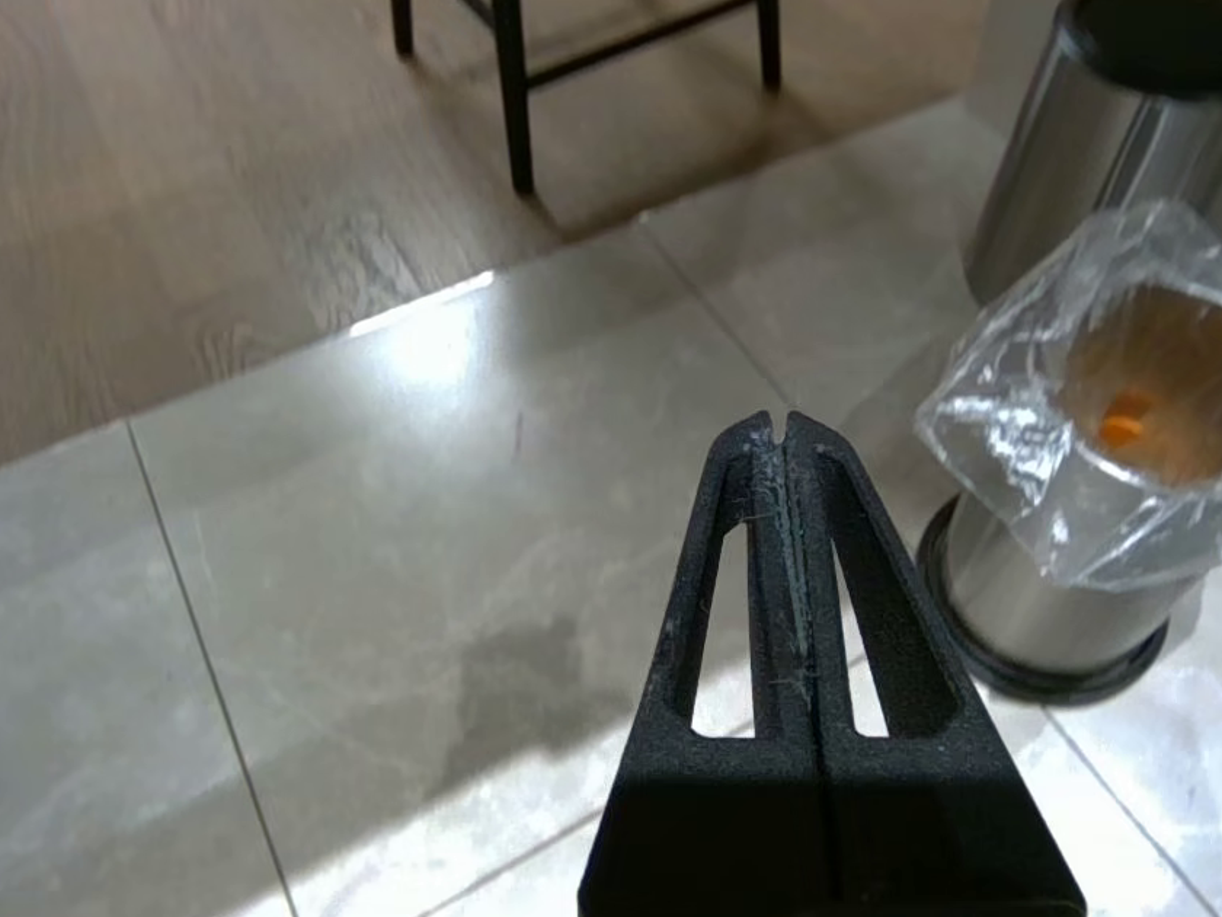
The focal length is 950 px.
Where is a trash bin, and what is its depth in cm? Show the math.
Pixel: (1158, 66)
Endpoints: (1018, 118), (1214, 192)
Size in pixels = √((1214 − 1018)² + (192 − 118)²) = 210 px
Actual size ≈ 20.2 cm
Distance = focal length × actual size ÷ size in pixels = 950 × 20.2 ÷ 210 = 91.4 cm
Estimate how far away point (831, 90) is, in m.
1.39
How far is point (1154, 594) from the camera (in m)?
0.73
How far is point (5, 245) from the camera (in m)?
1.18
